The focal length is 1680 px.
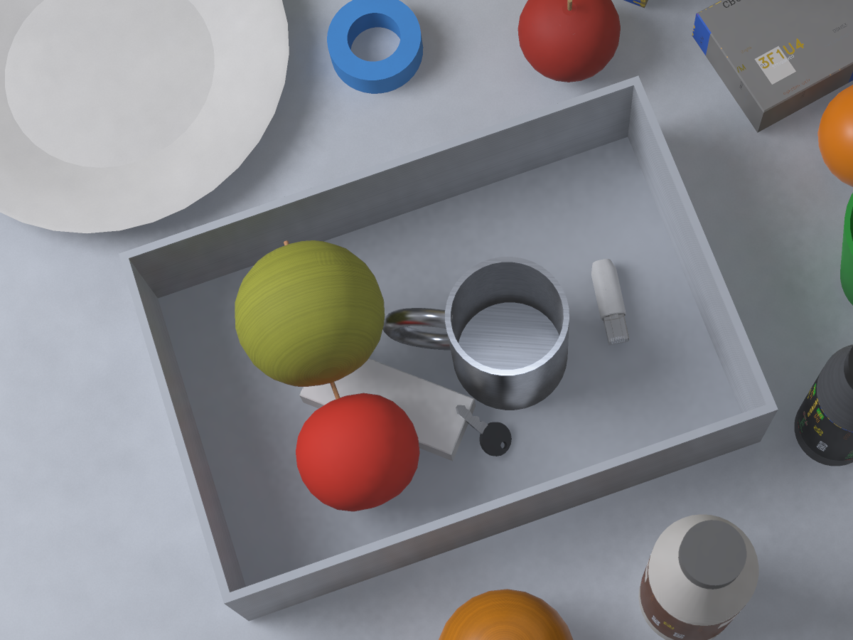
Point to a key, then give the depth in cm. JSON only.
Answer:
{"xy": [487, 433], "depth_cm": 93.3}

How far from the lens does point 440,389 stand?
936 millimetres

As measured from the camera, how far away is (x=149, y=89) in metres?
1.02

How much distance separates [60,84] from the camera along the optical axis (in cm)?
102.5

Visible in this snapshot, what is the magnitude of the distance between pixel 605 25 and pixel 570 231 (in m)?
0.12

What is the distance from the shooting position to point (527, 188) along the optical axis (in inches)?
38.82

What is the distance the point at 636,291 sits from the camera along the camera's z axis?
3.160 feet

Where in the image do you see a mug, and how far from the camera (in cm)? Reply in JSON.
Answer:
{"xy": [497, 331], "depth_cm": 95.8}

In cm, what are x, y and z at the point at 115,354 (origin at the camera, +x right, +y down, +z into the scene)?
(-18.0, 2.0, 97.7)

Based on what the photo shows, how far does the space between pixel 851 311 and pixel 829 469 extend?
9.3 centimetres

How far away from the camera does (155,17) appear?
1034 millimetres

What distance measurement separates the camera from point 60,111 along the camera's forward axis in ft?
3.35

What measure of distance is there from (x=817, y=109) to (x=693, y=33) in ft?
0.28

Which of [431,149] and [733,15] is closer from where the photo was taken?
[431,149]

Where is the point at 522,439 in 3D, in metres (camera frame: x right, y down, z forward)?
(0.054, 0.067, 0.943)

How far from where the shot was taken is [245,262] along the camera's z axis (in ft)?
3.20

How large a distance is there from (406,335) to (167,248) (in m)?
0.14
